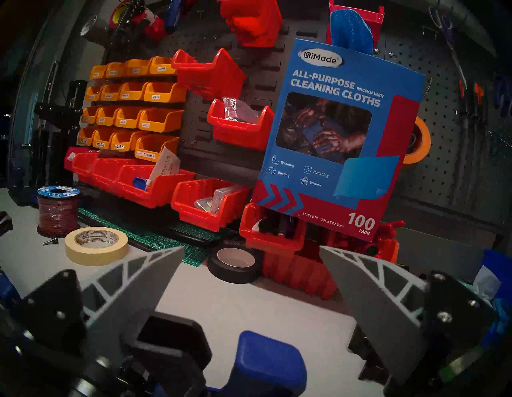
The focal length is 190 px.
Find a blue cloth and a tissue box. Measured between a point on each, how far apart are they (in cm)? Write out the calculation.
Blue cloth: pixel (351, 33), depth ≈ 22.7 cm
Tissue box: pixel (344, 124), depth ≈ 23.7 cm
Difference in the image plane ≈ 13.7 cm
Depth difference = 23.7 − 22.7 = 1.0 cm
Straight-line distance = √(difference in the image plane² + depth difference²) = √(13.7² + 1.0²) = 13.7 cm
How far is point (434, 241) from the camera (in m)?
0.361
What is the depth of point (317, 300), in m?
0.345
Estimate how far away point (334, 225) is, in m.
0.264
